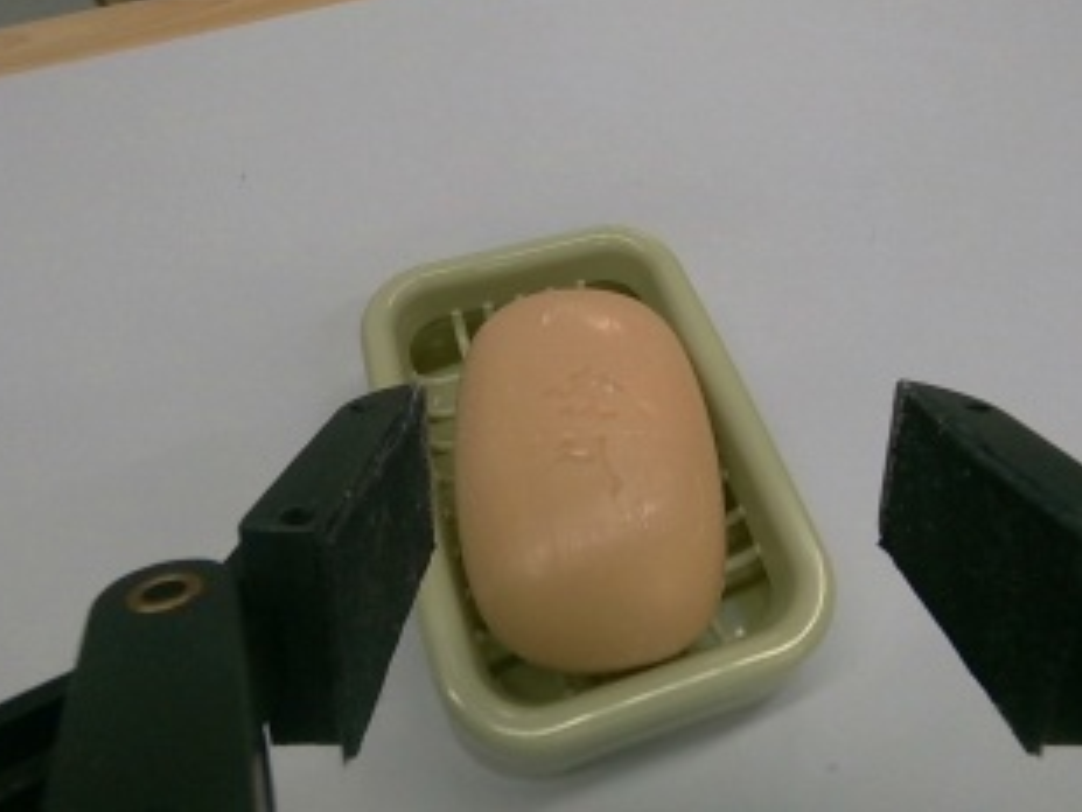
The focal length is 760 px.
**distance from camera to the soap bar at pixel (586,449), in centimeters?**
15.5 cm.

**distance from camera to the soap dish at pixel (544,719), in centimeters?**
14.4 cm.

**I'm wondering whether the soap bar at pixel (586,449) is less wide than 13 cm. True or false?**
True.

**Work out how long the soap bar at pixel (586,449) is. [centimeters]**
8.3 cm.

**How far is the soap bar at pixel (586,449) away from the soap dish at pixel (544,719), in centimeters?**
5.2 cm.

